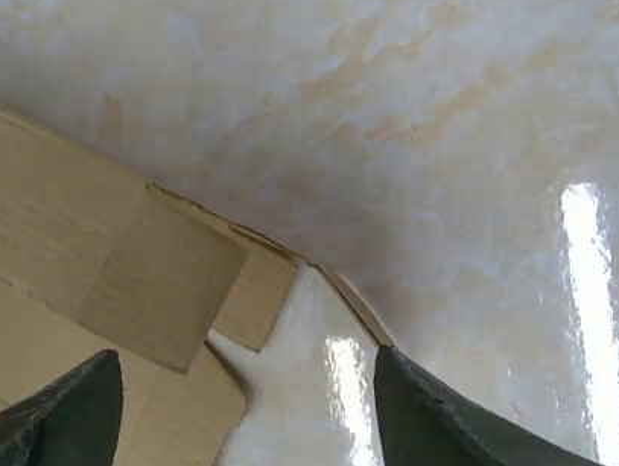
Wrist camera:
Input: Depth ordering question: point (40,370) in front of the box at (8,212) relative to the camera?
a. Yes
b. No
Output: b.
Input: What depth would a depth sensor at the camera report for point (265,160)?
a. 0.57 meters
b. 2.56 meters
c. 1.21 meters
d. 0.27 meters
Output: d.
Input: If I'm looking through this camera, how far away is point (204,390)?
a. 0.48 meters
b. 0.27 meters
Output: b.
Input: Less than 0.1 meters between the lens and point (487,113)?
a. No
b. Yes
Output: a.
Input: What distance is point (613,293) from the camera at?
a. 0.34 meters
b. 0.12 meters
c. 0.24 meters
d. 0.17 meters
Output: c.
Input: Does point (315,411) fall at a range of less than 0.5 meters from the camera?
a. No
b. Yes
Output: b.
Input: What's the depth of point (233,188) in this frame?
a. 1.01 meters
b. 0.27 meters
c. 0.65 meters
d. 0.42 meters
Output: b.
